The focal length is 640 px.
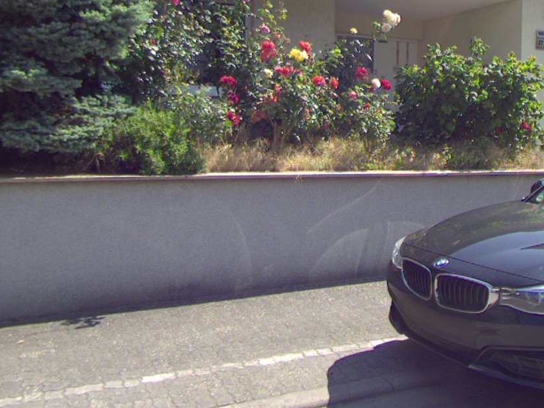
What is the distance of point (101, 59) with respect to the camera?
20.2 ft

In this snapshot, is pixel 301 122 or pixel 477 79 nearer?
pixel 301 122

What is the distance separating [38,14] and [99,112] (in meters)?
1.02

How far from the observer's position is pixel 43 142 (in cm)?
517

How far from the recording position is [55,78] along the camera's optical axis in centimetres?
512

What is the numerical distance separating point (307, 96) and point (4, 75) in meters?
3.12

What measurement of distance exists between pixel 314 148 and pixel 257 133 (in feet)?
2.13

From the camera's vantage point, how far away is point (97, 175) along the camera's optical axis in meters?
5.48

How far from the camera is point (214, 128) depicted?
592cm

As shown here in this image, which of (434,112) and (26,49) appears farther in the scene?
(434,112)

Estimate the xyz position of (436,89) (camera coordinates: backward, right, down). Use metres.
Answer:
(-7.71, 2.03, -1.36)

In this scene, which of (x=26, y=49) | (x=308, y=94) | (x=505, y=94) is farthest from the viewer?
(x=505, y=94)

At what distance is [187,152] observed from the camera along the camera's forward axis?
5836 mm

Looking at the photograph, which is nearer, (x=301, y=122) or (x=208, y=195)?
(x=208, y=195)

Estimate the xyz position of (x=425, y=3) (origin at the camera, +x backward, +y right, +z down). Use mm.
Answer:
(-11121, 2762, -3468)

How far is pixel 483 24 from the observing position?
1081 centimetres

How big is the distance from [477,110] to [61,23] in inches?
201

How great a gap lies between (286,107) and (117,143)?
178 cm

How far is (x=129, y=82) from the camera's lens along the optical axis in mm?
6525

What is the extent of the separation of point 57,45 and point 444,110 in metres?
4.53

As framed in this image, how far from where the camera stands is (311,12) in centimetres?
1008

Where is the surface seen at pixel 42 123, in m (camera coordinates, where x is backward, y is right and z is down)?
(-5.42, -1.89, -0.65)

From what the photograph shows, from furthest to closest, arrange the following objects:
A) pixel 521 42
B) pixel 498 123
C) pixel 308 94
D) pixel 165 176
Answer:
1. pixel 521 42
2. pixel 498 123
3. pixel 308 94
4. pixel 165 176
